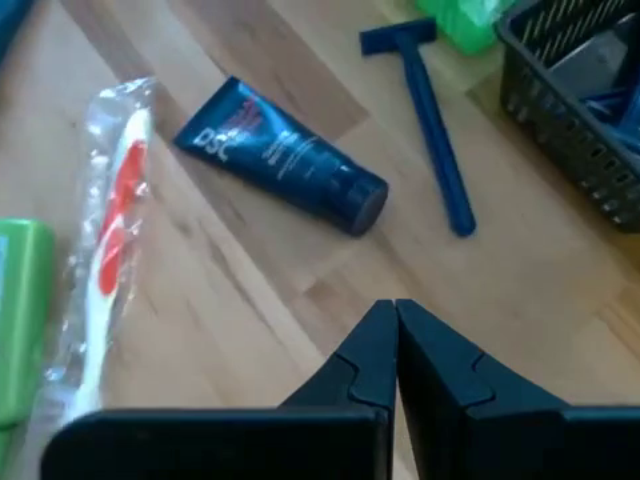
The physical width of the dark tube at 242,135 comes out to 1.3 inches.
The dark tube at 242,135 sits 7.7 inches from the camera.
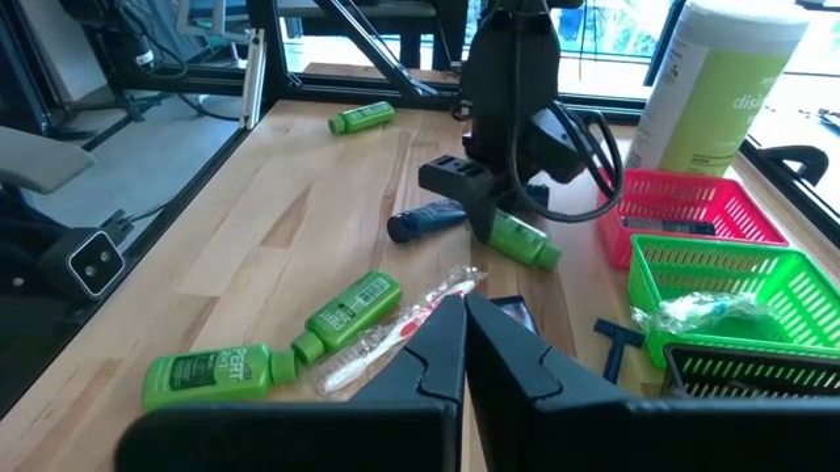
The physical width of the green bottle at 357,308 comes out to 1.3 inches.
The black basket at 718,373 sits 11.6 inches from the camera.
